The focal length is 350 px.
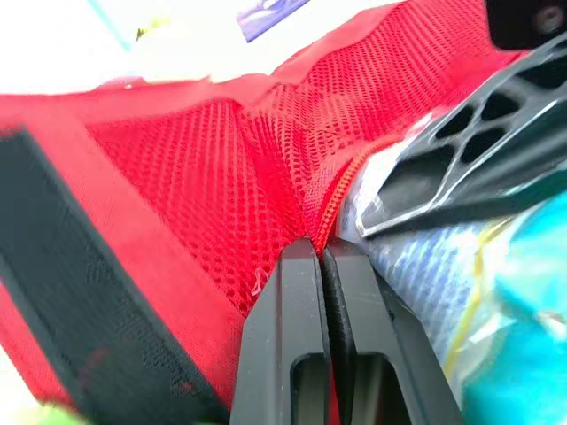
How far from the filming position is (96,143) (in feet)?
0.40

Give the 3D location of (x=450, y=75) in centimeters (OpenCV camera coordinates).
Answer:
(7.7, -6.4, 16.0)

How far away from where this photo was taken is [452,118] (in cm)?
8.5

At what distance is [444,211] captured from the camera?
0.07 metres

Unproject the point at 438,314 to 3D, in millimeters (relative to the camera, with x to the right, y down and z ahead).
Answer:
(31, 21, 71)

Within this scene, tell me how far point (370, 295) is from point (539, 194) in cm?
3.7

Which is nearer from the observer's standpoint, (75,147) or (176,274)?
(176,274)

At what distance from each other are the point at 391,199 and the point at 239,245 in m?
0.05

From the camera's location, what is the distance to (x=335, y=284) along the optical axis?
73 mm

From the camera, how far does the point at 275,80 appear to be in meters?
0.17

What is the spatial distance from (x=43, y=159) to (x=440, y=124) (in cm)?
12.0

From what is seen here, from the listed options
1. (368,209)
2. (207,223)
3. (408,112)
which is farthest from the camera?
(408,112)

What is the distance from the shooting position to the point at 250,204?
0.12 m

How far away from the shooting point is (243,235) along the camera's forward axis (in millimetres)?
109

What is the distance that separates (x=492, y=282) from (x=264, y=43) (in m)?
0.39

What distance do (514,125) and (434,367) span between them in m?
0.05

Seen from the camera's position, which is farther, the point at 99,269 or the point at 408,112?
the point at 408,112

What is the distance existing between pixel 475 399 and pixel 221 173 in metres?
0.10

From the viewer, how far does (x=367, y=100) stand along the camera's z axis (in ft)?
0.53

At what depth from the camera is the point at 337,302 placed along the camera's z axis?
68 millimetres

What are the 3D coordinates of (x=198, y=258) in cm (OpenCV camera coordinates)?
(-2.5, 1.3, 10.1)

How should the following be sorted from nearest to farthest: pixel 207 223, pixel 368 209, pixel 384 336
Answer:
1. pixel 384 336
2. pixel 368 209
3. pixel 207 223

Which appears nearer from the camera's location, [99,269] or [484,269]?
[484,269]
